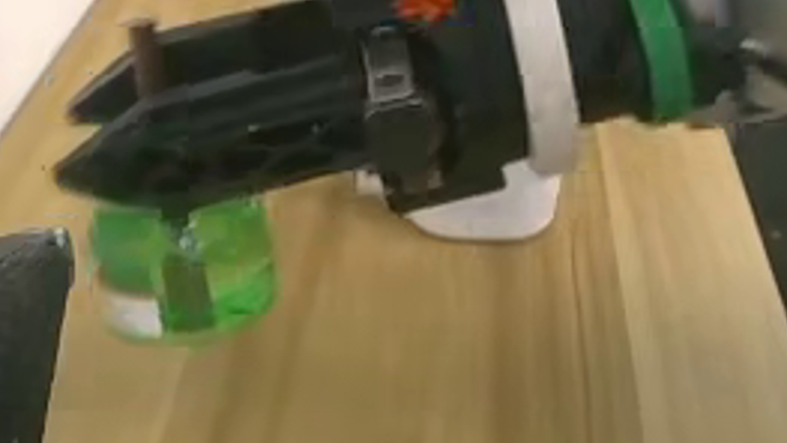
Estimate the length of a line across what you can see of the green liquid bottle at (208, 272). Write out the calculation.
Real size ≈ 5.0 cm
Edges: (98, 277), (275, 269)
Size in the image = √((275 − 98)² + (277 − 269)²) = 177 px
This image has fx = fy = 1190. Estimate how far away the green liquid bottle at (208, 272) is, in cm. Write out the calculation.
Depth = focal length × real size / size in the image = 1190 × 5.0 / 177 = 33.6 cm
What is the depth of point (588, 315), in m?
0.380
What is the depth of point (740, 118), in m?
0.275
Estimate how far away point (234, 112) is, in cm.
25.9
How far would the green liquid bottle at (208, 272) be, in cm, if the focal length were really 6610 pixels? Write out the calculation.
Depth = focal length × real size / size in the image = 6610 × 5.0 / 177 = 186.7 cm
